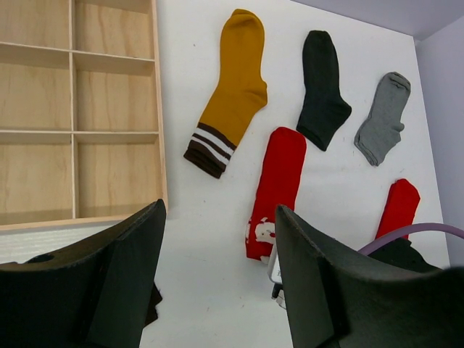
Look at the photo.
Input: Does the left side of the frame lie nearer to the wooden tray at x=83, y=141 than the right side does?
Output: Yes.
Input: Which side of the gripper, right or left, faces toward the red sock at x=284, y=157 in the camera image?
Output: Right.
